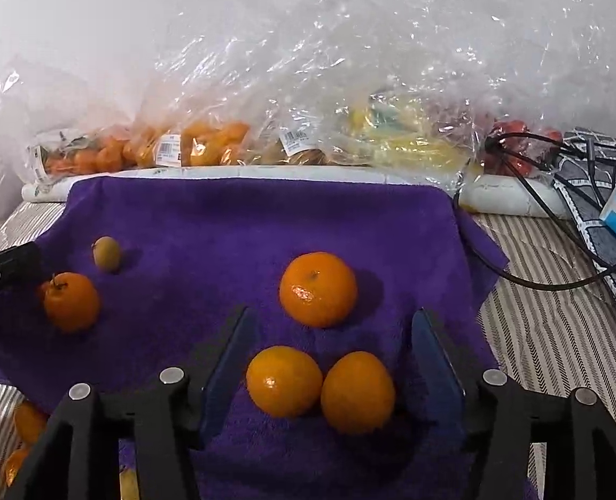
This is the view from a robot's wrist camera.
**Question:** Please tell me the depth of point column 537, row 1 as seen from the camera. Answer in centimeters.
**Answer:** 23.6

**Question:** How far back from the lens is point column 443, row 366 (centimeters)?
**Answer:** 8.3

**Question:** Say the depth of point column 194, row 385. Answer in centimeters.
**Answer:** 7.6

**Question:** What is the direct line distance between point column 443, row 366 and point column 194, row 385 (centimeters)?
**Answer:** 6.7

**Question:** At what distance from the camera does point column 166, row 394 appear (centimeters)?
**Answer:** 7.1

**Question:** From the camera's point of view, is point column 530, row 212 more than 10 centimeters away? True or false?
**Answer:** True

